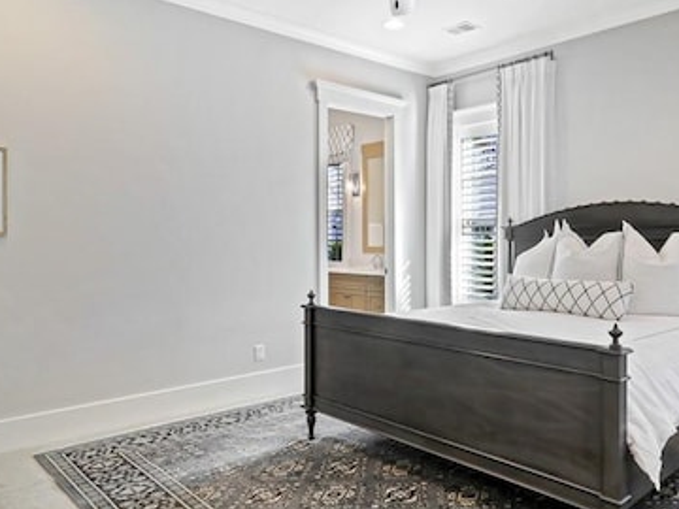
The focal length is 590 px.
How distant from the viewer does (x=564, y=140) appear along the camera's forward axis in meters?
4.63

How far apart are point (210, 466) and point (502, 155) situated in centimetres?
340

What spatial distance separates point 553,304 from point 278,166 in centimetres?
246

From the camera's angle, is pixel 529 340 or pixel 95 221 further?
pixel 95 221

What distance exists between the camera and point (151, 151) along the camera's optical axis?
14.0 ft

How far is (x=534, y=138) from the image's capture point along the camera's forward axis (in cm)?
478

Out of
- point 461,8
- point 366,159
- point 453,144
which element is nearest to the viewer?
point 461,8

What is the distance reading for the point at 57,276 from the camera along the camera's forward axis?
392 centimetres

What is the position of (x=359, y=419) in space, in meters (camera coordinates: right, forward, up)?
(0.12, 3.32, -0.92)

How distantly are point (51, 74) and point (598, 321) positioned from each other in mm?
3598

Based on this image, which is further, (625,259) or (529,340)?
(625,259)

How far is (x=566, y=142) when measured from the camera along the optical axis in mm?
4613

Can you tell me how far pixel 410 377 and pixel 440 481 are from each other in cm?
53

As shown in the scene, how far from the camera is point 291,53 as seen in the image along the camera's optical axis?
194 inches

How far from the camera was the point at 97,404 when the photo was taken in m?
4.05

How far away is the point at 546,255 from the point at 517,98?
156 centimetres

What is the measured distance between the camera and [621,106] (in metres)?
4.22

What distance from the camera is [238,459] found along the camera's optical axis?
3381 mm

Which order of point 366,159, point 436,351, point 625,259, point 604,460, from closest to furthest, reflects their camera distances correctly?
1. point 604,460
2. point 436,351
3. point 625,259
4. point 366,159

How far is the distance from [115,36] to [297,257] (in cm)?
202

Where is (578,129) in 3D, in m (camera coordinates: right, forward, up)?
(1.92, 4.53, 1.01)

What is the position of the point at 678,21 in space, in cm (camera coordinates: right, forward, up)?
(239, 386, 165)

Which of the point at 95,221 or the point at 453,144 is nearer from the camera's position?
the point at 95,221
